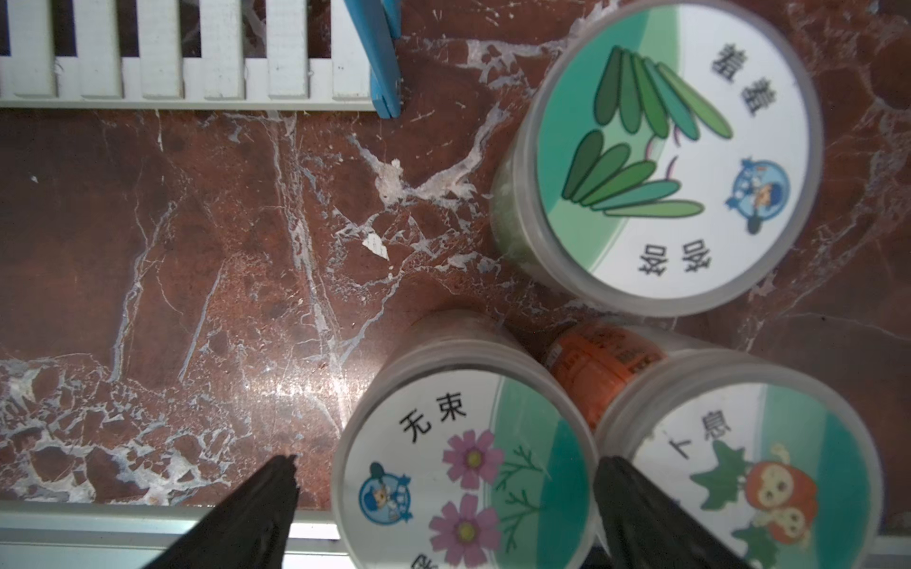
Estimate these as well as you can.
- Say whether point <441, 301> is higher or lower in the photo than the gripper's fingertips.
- Point <441, 301> is higher in the photo.
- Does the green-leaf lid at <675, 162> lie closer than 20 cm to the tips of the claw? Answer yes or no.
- Yes.
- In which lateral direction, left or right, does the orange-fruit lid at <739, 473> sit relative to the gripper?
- Right.
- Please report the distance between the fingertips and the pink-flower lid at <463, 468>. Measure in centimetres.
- 0.6 cm from the fingertips.
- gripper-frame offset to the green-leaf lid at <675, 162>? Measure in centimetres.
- It's 6.4 cm to the right, 7.7 cm up and 3.3 cm forward.
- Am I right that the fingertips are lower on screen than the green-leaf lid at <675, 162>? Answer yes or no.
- Yes.
